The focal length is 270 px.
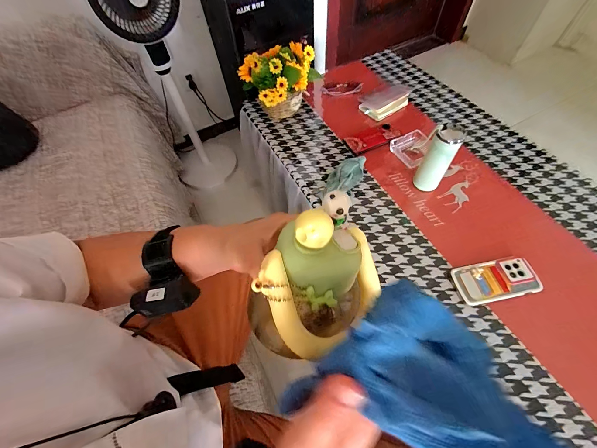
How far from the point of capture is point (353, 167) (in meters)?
0.730

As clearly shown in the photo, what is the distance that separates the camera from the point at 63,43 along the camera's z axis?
85.3 cm

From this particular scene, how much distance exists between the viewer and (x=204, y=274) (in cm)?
31.3

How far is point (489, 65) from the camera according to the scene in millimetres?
1703

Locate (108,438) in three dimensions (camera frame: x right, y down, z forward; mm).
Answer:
(-148, 166, 208)

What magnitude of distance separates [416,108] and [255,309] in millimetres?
847

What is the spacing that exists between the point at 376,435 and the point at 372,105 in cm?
87.4

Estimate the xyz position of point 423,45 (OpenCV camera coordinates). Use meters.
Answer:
(0.850, -1.215, 1.820)

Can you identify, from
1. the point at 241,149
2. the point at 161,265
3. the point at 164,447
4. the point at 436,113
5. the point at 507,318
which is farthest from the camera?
the point at 241,149

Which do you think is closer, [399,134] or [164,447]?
[164,447]

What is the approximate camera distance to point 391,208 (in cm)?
67.6

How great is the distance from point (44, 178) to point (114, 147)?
21.5cm

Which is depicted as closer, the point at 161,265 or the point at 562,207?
the point at 161,265

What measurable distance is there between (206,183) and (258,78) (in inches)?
29.69

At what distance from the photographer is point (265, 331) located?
0.298 meters

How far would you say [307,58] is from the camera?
0.753 meters

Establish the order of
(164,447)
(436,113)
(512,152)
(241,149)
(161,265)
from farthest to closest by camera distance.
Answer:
(241,149)
(436,113)
(512,152)
(161,265)
(164,447)

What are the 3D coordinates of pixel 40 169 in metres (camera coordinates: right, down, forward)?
(-0.801, -0.170, 0.832)

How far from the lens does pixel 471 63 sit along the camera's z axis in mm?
1740

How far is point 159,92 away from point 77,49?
0.265 metres

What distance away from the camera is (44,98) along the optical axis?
904mm

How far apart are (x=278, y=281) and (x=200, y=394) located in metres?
0.271

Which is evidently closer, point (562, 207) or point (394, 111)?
point (562, 207)
